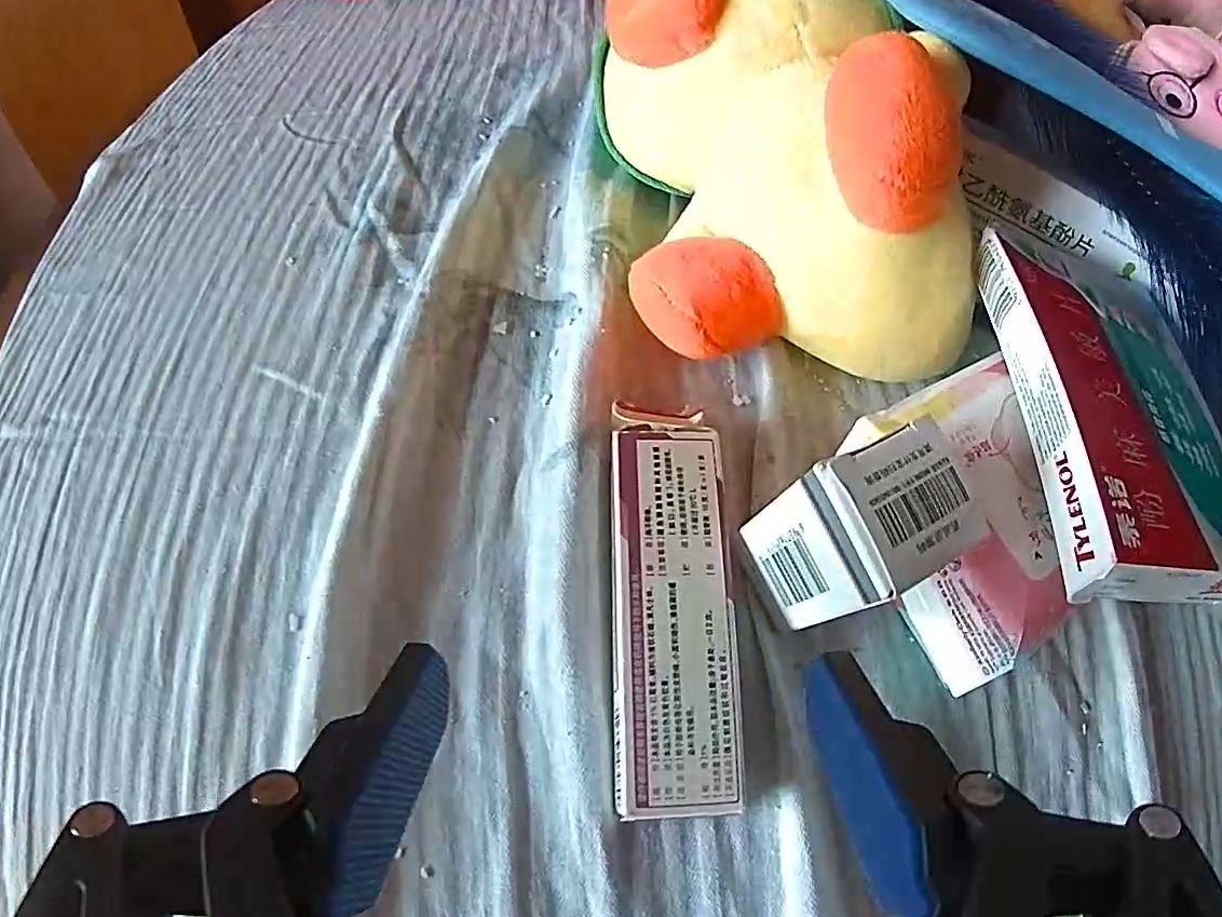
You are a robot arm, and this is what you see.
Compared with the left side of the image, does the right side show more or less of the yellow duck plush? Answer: More.
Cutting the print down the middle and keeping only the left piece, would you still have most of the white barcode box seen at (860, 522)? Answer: No.
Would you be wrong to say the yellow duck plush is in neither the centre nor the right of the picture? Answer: Yes.
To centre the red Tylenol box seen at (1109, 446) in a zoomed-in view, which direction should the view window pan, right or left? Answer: Right.
